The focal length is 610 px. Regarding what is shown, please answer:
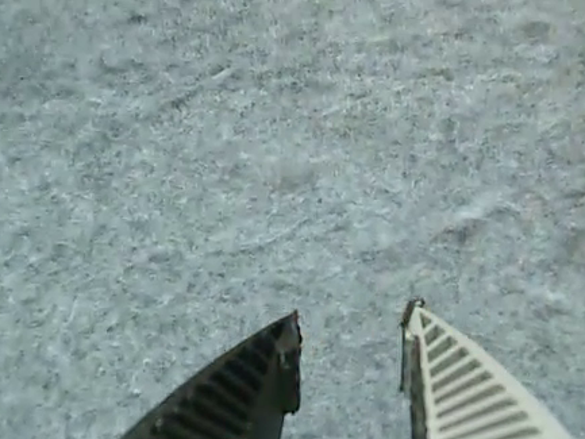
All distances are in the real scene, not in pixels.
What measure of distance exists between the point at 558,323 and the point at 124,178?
0.390 ft

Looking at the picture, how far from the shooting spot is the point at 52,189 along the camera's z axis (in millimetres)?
174

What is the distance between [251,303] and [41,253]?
0.199 feet

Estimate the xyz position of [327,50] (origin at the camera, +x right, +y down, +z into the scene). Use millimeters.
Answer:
(9, -45, 163)

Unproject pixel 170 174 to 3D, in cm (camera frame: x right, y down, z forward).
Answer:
(-3.3, -1.2, 16.8)

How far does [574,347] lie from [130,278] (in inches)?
4.54

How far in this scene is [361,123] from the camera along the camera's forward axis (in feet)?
0.523

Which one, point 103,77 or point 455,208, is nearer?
point 455,208

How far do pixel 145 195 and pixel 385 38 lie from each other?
0.251 ft

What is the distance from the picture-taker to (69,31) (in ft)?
0.583

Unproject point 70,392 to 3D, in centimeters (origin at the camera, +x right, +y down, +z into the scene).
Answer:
(-5.9, 4.6, 16.7)

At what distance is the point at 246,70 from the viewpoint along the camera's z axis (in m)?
0.167

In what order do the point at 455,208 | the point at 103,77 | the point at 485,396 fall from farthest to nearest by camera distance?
1. the point at 103,77
2. the point at 455,208
3. the point at 485,396

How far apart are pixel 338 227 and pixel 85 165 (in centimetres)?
7.2

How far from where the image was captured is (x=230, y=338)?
0.160 m

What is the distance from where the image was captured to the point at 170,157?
0.551ft

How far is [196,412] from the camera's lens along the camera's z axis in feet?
0.322

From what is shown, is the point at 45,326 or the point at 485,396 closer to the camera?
the point at 485,396

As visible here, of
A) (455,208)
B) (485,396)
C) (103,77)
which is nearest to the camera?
(485,396)

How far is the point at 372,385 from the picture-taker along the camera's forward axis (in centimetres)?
15.1

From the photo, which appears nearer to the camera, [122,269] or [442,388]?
[442,388]

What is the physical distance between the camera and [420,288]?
15.2 cm

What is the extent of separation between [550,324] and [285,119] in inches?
3.36
